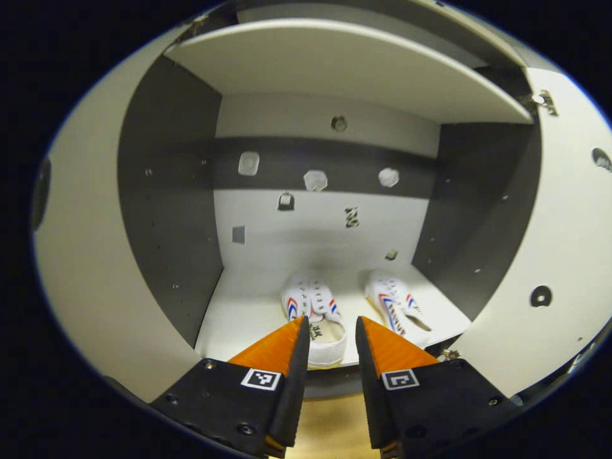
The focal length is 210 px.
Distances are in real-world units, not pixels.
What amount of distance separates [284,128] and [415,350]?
39.4 cm

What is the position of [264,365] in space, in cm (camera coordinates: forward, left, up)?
(8.1, 2.4, -7.8)

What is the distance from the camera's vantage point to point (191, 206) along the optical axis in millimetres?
273

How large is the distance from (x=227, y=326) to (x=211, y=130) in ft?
1.214

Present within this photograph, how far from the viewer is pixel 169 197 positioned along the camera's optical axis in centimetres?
20.7

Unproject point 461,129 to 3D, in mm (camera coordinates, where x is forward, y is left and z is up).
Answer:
(281, -310, 243)

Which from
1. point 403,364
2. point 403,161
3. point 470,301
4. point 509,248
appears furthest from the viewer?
point 403,161

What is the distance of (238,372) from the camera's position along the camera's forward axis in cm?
6.6

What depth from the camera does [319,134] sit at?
0.343 m

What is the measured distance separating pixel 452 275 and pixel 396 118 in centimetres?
39.0

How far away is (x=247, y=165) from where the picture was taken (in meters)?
0.355

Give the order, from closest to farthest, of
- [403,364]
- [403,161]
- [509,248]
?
[403,364], [509,248], [403,161]

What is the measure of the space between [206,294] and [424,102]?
536mm

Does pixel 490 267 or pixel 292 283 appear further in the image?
pixel 292 283

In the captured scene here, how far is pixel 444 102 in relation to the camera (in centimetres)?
21.2

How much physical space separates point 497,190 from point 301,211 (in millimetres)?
374

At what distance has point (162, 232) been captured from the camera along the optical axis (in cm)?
19.2

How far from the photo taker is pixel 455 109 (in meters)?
0.225

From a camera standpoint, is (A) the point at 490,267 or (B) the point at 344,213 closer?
(A) the point at 490,267

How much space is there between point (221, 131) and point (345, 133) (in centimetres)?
23.5

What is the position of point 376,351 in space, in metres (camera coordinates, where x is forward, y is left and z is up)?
(0.089, -0.036, -0.077)

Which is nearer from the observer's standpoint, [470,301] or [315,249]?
[470,301]

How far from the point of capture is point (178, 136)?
196 mm
